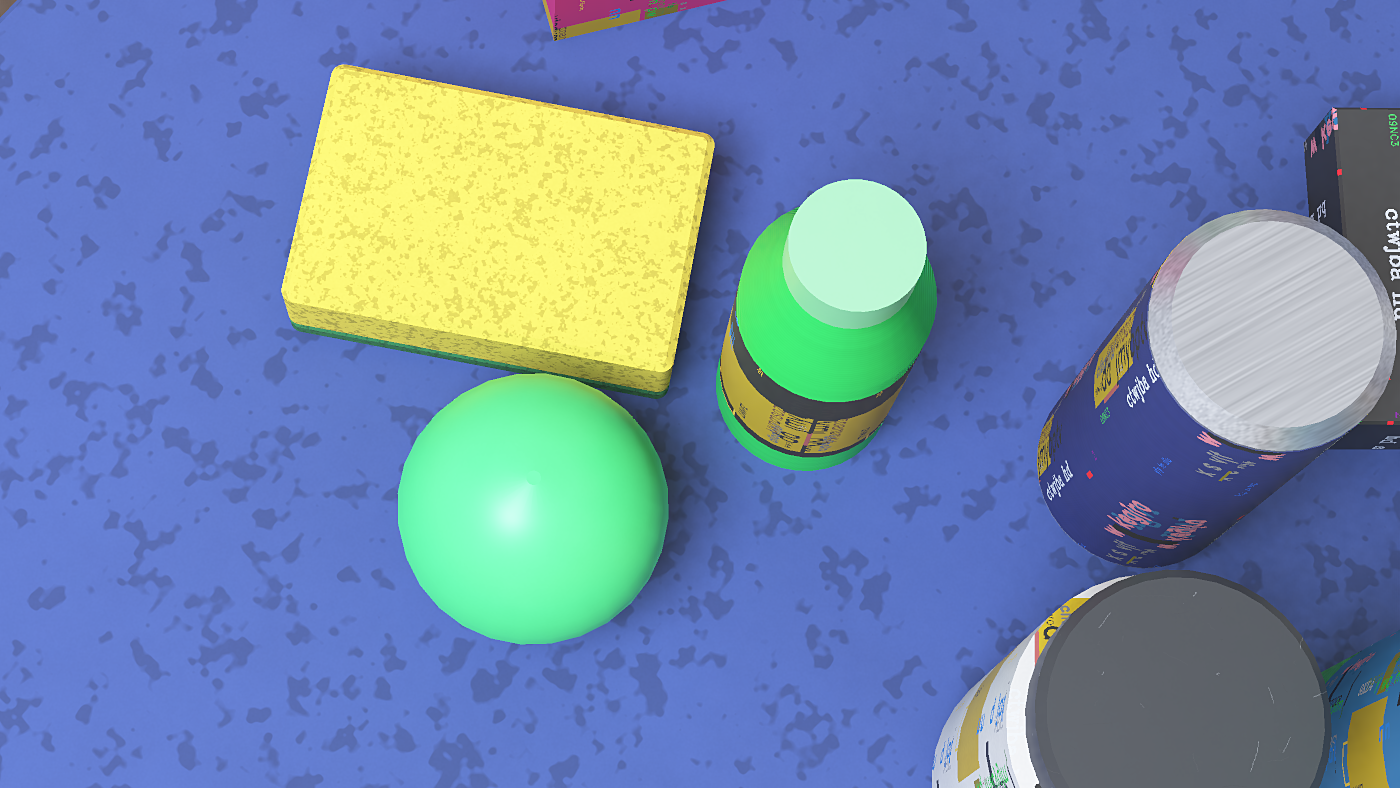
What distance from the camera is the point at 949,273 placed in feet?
2.268

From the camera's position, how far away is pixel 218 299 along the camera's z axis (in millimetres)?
677

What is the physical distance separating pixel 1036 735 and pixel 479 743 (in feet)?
0.567

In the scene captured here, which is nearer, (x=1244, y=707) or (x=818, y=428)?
(x=1244, y=707)

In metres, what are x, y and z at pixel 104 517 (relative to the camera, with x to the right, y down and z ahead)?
(-0.149, 0.031, 0.661)

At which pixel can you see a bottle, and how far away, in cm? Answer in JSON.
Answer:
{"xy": [826, 326], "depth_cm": 58.0}

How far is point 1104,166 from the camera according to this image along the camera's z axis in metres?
0.702

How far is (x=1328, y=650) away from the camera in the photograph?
2.203ft

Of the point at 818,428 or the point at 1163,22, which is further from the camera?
the point at 1163,22

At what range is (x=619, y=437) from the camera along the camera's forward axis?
2.025ft

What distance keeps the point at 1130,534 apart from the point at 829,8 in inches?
6.64

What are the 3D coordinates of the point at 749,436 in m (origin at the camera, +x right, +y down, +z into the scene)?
(0.012, 0.011, 0.664)

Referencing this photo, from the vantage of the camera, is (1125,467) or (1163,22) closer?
(1125,467)

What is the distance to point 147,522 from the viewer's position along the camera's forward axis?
0.661 metres

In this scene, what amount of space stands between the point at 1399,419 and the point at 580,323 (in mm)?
206

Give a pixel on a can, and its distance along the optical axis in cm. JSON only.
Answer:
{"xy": [1216, 387], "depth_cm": 54.7}

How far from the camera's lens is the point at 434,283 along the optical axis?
2.137ft

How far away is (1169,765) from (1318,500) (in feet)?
0.568

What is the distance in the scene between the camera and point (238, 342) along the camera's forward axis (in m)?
0.674
